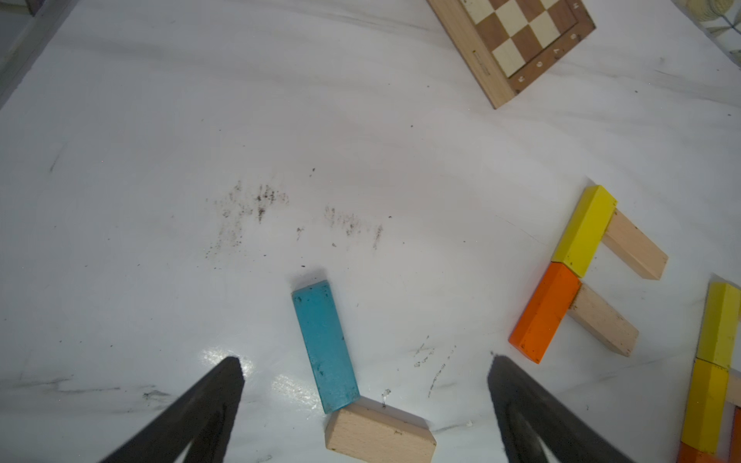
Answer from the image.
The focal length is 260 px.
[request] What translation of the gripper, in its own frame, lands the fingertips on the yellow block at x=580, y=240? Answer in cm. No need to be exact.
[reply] Right 21 centimetres / down 4 centimetres / forward 16 centimetres.
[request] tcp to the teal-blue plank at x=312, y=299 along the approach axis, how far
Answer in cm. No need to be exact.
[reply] 9 centimetres.
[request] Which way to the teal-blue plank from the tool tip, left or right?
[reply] Left.
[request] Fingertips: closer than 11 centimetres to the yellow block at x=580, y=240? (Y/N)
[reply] N.
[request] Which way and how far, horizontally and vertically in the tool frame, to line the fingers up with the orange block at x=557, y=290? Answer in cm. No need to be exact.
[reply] Right 18 centimetres / down 8 centimetres.
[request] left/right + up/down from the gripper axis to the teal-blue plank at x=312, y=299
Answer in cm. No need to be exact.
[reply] Left 4 centimetres / down 5 centimetres.
